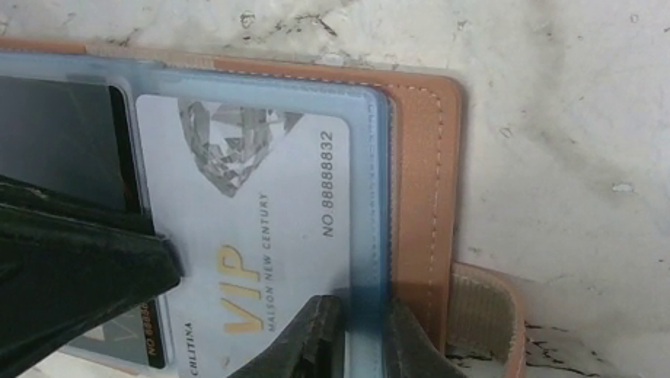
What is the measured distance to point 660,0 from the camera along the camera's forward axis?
106 millimetres

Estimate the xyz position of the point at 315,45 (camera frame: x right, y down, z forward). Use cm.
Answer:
(-0.4, -3.1, 14.1)

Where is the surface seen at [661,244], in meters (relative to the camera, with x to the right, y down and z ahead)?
(0.064, 0.011, 0.118)

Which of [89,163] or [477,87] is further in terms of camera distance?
[89,163]

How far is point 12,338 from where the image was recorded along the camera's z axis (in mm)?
149

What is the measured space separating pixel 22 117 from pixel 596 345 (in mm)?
158

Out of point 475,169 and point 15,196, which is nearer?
point 475,169

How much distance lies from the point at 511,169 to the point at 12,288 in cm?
11.3

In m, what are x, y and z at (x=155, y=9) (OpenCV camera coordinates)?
(-0.043, -0.043, 0.160)

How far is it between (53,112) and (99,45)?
21mm

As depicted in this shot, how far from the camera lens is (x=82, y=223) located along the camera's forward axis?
0.511 ft

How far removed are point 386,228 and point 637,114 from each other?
56 millimetres

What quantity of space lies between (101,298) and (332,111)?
74 mm

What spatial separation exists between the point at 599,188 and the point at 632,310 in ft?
0.090

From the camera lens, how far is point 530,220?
129 millimetres

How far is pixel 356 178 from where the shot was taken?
0.136 meters

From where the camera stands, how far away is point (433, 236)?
0.137 metres

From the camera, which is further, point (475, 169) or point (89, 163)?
point (89, 163)

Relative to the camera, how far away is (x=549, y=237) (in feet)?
0.422

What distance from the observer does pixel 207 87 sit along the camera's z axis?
0.145m

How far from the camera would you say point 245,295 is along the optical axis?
160 mm
